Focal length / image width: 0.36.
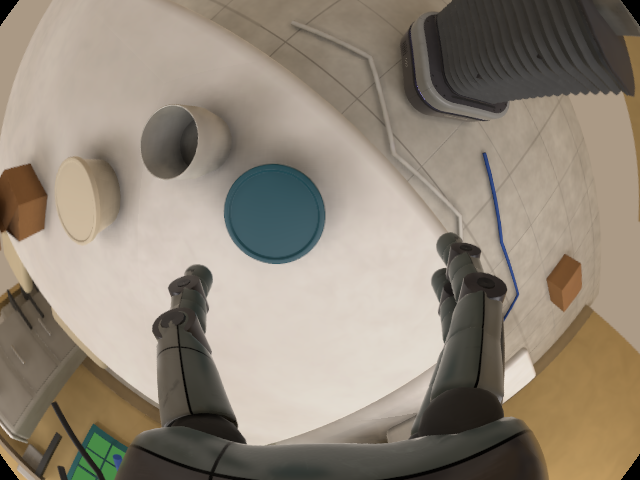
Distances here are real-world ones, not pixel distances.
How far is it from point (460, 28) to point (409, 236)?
2.670ft

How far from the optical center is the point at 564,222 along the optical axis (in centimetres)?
113.6

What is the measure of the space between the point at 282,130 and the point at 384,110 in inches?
34.88

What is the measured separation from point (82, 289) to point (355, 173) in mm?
579

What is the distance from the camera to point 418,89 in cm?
75.1

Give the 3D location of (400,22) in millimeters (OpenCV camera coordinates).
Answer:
(404, -1092, 748)

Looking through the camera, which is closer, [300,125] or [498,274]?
[300,125]

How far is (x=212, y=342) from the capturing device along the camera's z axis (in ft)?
1.09

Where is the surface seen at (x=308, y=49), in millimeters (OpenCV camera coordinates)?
(-53, -881, 819)

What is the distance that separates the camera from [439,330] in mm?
331

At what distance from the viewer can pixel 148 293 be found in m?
0.30

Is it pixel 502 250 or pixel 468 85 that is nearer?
pixel 468 85

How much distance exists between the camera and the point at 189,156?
230mm

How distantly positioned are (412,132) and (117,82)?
1.11m

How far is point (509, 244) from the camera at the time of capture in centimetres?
118.8

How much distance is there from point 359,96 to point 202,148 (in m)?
0.98

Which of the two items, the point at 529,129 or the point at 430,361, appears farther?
the point at 529,129

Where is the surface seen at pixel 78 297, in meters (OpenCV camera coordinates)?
(-0.551, 0.131, 0.310)

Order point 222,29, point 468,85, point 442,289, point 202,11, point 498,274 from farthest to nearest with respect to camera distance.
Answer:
point 498,274 > point 202,11 > point 468,85 > point 222,29 > point 442,289

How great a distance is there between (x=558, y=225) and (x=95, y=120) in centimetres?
243.3

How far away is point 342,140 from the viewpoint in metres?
0.23

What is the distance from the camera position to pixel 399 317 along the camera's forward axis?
316 millimetres

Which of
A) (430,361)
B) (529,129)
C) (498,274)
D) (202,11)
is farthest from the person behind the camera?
(498,274)
